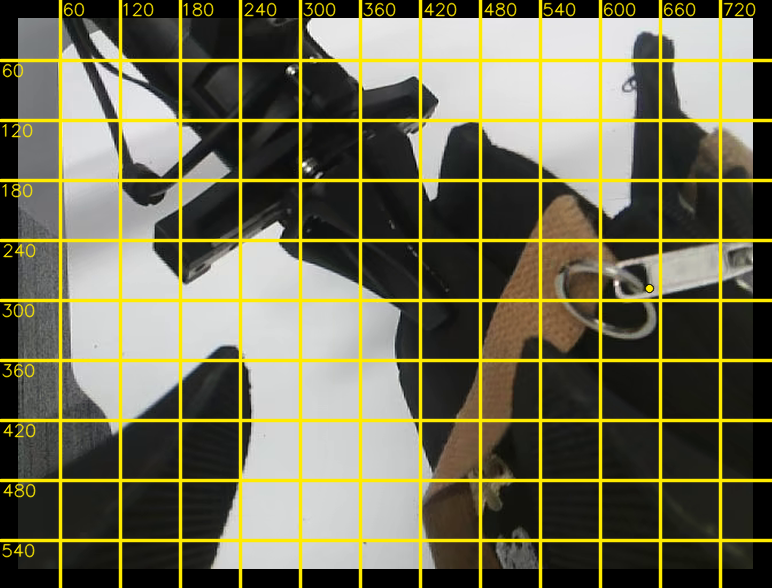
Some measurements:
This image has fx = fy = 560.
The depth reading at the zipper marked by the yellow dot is 5 inches.
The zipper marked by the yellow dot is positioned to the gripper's right.
